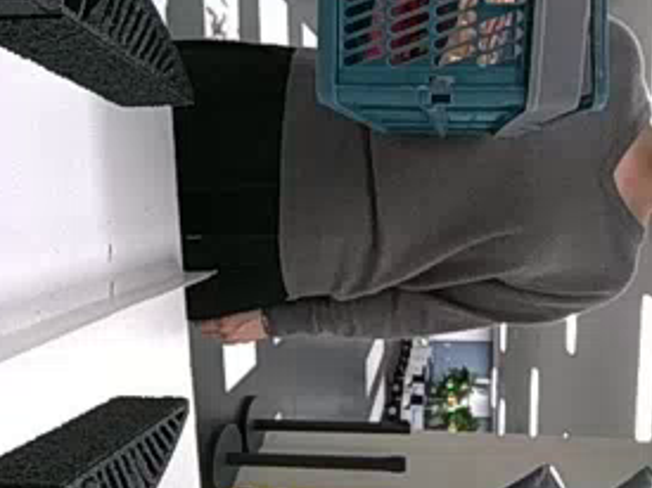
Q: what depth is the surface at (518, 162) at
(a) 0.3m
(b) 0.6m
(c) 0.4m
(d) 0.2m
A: b
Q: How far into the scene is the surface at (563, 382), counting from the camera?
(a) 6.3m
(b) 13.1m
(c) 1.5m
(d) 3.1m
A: a
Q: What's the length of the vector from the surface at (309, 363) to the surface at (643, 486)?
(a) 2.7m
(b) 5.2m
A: a
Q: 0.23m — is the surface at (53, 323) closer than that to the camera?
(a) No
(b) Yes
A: a
